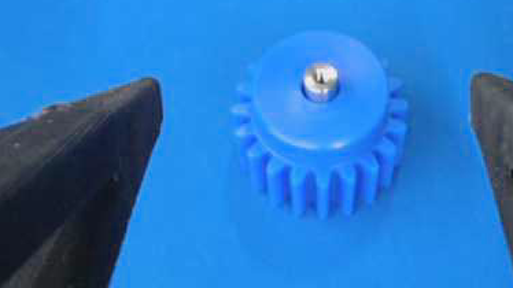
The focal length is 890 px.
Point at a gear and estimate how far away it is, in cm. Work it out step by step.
Location: (320, 114)
Edge pixels: (256, 64), (380, 188)
Size in pixels = sqrt((380 - 256)^2 + (188 - 64)^2) = 175 px
Real size ≈ 6.5 cm
Distance from the camera = focal length * real size / size in pixels = 890 * 6.5 / 175 = 33.1 cm
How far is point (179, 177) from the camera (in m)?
0.339
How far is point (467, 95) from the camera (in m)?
0.360
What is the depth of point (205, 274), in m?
0.319
